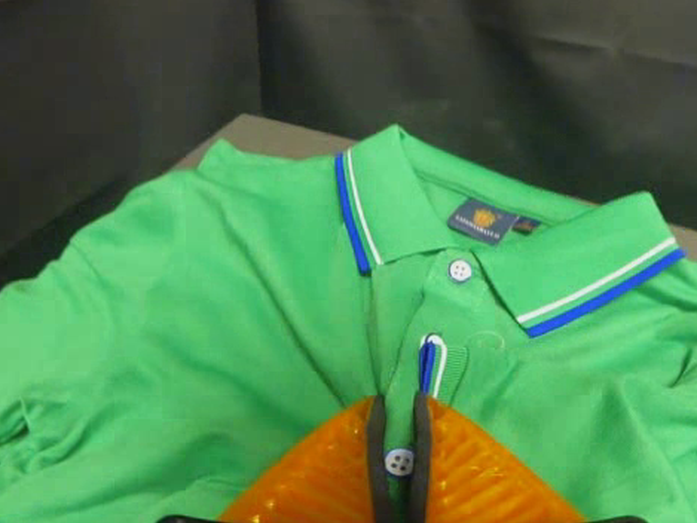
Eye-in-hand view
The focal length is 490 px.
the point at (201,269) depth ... 9.1 inches
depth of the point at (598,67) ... 25.2 inches
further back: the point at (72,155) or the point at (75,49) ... the point at (72,155)
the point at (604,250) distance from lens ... 8.1 inches
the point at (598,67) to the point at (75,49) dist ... 30.8 inches
